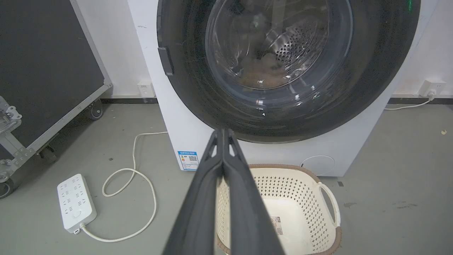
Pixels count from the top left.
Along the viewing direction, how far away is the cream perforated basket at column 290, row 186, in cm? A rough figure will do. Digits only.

56

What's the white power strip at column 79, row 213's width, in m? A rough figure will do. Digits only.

0.11

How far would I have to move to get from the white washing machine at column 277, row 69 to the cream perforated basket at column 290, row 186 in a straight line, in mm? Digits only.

374

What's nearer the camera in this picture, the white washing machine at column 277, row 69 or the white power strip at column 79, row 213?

white washing machine

